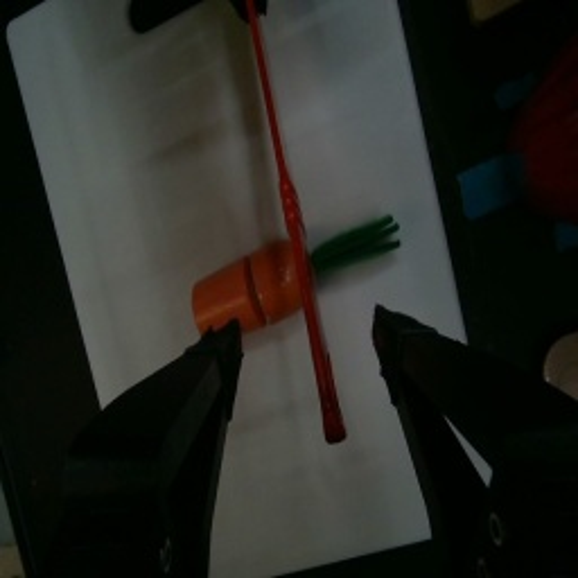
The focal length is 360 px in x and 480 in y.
Between pixel column 159, row 150 and pixel column 287, row 290, the nearer to the camera turns out to be pixel column 287, row 290.
Pixel column 39, row 317 has a depth from the camera of 285 mm.
The direct distance between pixel column 360, row 32 and pixel column 39, row 317 works out to 293 mm.
